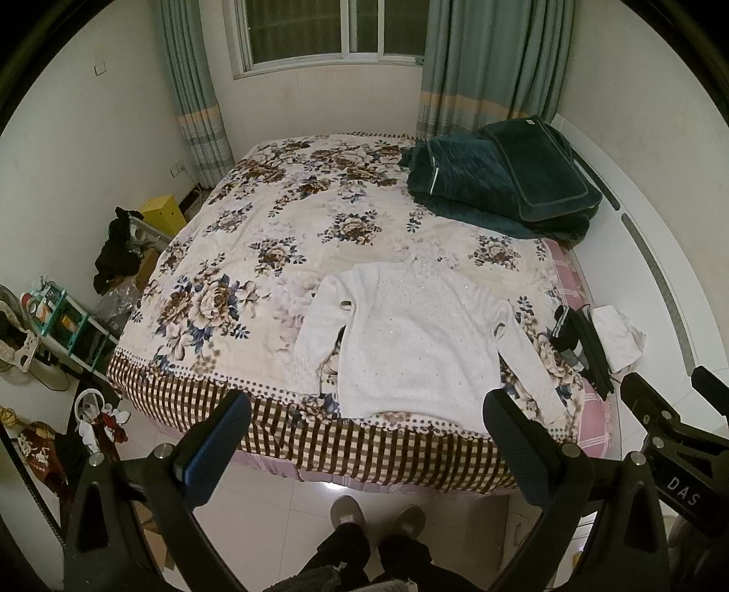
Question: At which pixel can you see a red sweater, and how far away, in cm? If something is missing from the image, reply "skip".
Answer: skip

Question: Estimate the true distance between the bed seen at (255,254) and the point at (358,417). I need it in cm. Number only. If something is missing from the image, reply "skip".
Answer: 69.3

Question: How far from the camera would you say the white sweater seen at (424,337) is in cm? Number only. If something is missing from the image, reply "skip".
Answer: 79.5

